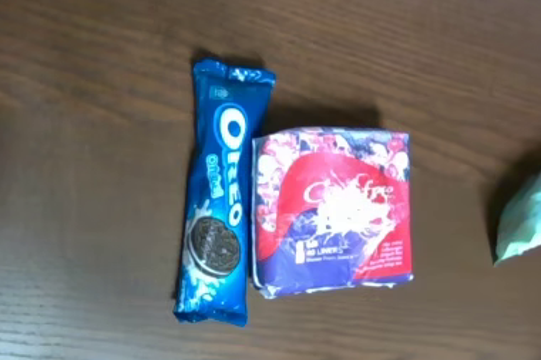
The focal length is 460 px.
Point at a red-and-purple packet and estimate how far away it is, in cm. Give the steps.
Location: (331, 172)
Opposite edges: (329, 129), (333, 288)
Apparent size = sqrt((333 - 329)^2 + (288 - 129)^2) = 159 px
Real size: about 11.9 cm
Depth = focal length * real size / apparent size = 460 * 11.9 / 159 = 34.4 cm
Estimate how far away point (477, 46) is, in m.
0.442
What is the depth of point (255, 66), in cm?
37.0
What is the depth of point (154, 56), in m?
0.343
